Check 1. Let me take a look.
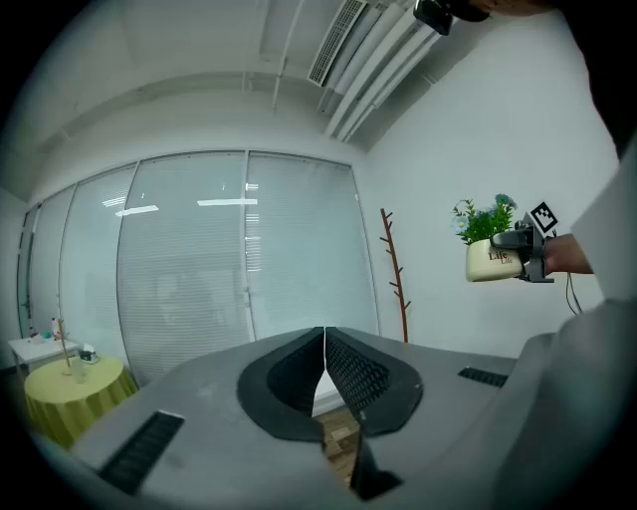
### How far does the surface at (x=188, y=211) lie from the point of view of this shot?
79.3 centimetres.

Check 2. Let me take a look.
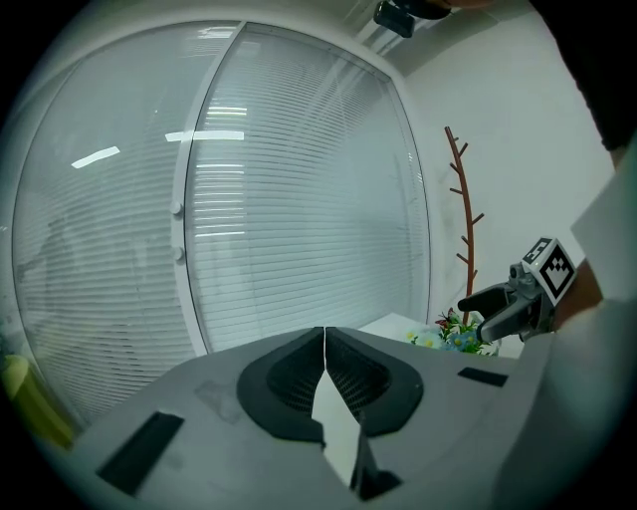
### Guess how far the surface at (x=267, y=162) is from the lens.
34.3 centimetres.

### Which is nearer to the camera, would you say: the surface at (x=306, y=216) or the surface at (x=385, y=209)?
The surface at (x=306, y=216).

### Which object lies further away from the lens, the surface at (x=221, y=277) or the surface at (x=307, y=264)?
The surface at (x=307, y=264).

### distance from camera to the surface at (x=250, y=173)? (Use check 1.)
100.8 centimetres.

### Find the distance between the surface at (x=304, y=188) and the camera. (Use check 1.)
116.5 centimetres.

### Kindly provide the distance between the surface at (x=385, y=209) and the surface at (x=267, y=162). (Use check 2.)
45.1 centimetres.

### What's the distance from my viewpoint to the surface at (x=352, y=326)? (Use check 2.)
49.8 centimetres.

